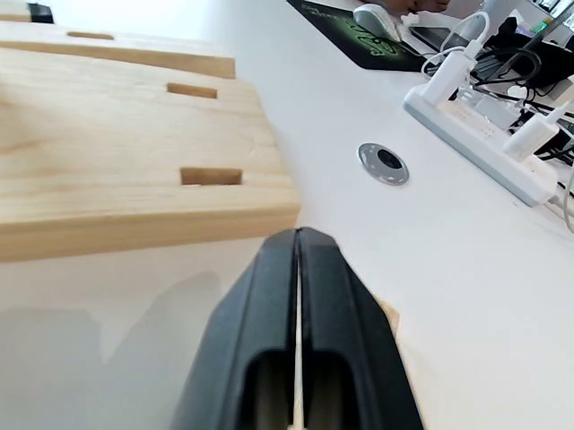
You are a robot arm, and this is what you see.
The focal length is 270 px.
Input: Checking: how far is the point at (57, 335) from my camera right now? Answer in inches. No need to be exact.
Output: 4
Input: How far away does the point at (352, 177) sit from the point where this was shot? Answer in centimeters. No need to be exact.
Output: 25
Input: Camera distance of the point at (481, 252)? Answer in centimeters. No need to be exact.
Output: 24
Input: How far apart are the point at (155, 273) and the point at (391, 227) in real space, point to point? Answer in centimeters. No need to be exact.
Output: 17
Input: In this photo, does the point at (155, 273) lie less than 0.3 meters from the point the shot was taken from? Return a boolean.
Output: True
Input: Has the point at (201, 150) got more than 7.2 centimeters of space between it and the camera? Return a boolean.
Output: True
